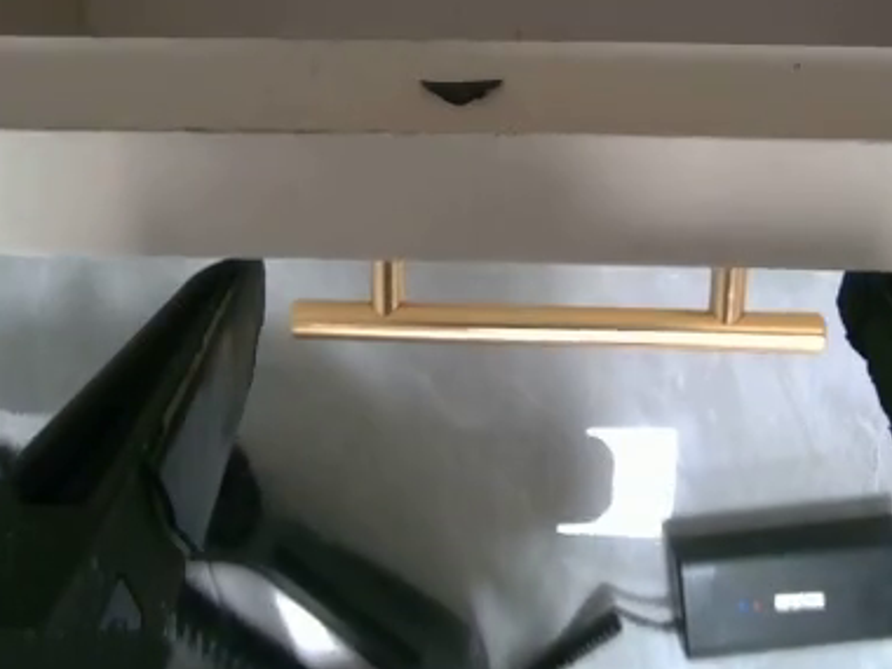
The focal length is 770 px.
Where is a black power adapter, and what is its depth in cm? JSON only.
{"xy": [785, 578], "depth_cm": 66.2}
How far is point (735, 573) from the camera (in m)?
0.66
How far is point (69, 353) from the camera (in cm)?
67.6
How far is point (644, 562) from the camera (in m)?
0.70
